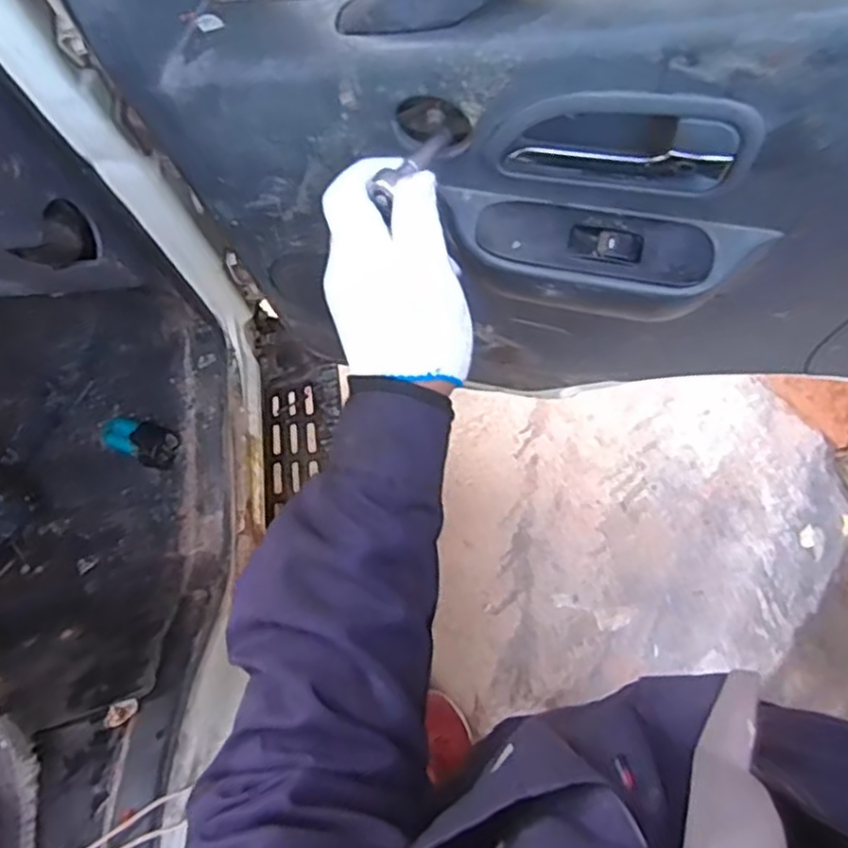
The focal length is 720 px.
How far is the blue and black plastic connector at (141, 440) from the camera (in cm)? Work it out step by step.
Opposite edges: (103, 423), (176, 457)
Actual size ≈ 9.9 cm
Apparent size = √((176 - 103)² + (457 - 423)²) = 81 px
Distance = focal length · actual size / apparent size = 720 · 9.9 / 81 = 88.0 cm
